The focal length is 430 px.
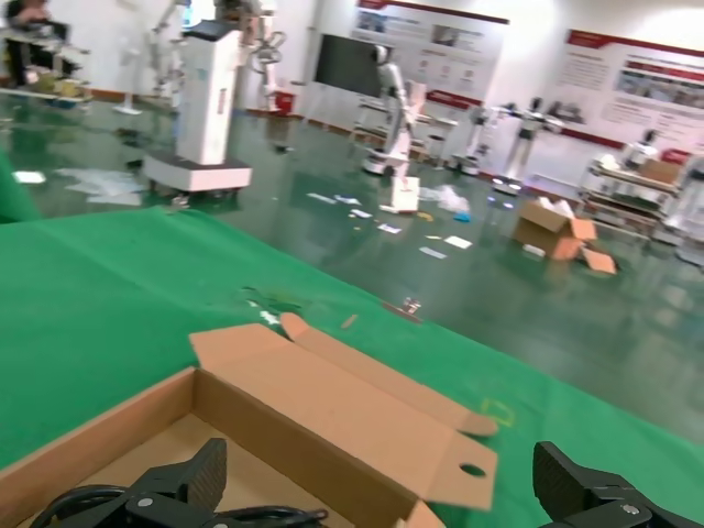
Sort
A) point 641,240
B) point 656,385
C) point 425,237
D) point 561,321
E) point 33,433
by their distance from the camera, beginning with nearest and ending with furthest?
point 33,433
point 656,385
point 561,321
point 425,237
point 641,240

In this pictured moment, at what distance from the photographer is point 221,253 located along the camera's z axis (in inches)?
29.64

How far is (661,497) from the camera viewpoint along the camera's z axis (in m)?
0.465

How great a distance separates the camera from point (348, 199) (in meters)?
4.162

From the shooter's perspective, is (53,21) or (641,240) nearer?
(53,21)

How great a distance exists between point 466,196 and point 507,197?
2.458 ft

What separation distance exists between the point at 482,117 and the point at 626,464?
6029 millimetres

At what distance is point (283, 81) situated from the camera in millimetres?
6413

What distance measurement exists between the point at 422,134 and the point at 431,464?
247.87 inches

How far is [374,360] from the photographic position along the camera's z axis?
578mm

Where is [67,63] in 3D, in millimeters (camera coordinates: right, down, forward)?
(-3144, -2235, 4672)

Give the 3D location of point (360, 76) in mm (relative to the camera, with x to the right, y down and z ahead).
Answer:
(81, -2612, 5888)

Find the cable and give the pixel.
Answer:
(265, 513)

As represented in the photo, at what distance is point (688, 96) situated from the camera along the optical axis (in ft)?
16.745

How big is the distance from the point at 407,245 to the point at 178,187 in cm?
174.2

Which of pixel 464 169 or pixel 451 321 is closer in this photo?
pixel 451 321

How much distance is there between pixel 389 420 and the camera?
45.0 cm

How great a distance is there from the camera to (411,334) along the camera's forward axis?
0.662 meters
